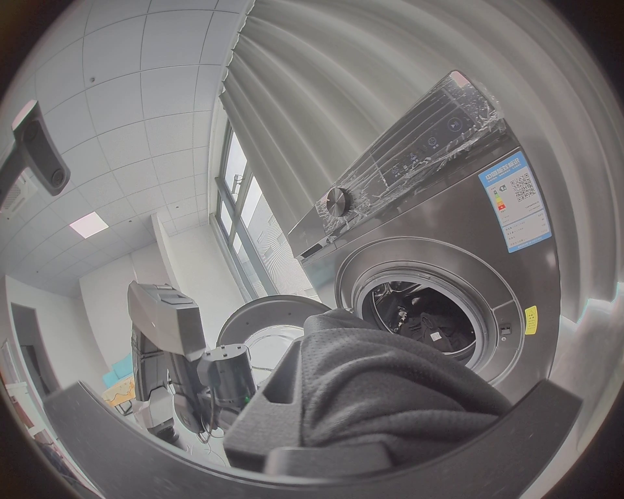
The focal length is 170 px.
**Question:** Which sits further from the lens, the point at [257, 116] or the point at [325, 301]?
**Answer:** point at [257, 116]

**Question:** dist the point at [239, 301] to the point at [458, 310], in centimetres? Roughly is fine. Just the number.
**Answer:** 381

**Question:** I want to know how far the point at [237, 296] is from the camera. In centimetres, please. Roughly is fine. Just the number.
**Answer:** 345

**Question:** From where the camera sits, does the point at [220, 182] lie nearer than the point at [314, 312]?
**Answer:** no

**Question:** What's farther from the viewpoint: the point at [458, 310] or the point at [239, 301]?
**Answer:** point at [239, 301]

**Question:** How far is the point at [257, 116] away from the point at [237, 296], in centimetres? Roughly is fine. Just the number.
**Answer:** 340

